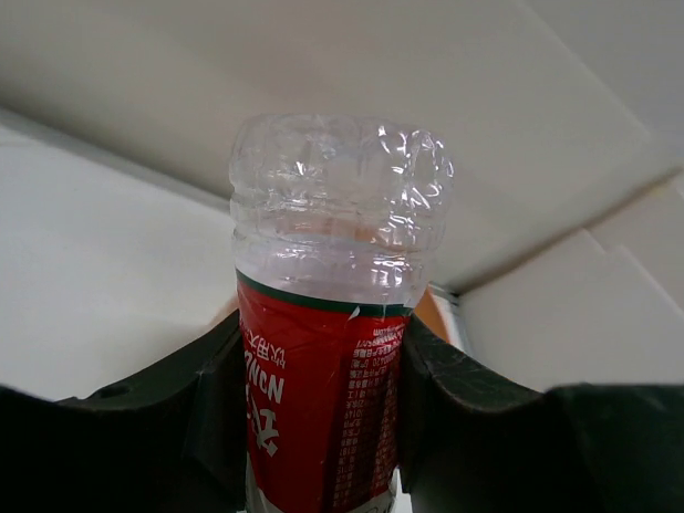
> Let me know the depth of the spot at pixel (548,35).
Estimated at 59.1 centimetres.
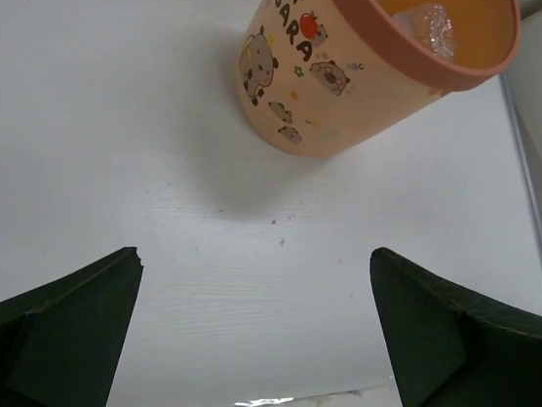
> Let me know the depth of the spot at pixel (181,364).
Estimated at 39.0 centimetres.
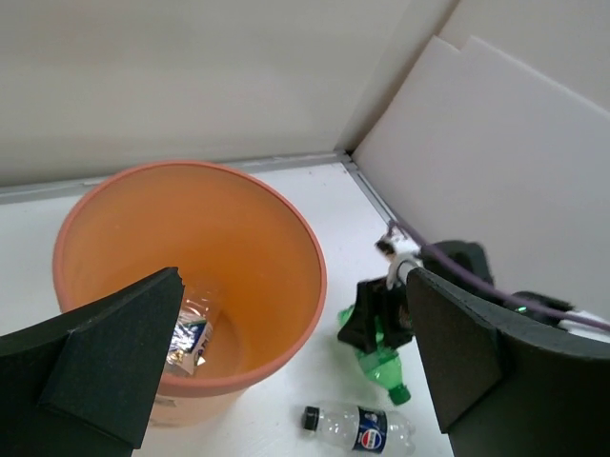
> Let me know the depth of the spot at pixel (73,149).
Estimated at 59.2 centimetres.
